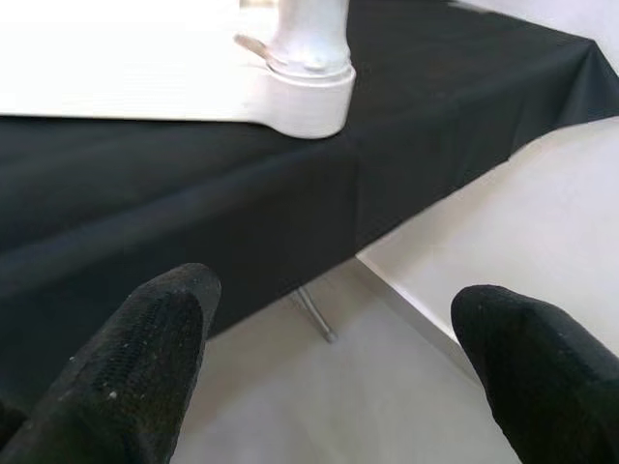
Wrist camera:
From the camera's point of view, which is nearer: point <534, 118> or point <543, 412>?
point <543, 412>

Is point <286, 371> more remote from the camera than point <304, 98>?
yes

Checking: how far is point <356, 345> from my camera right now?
90.9 cm

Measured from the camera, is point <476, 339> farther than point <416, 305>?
no

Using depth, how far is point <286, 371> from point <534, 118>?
66.4 cm

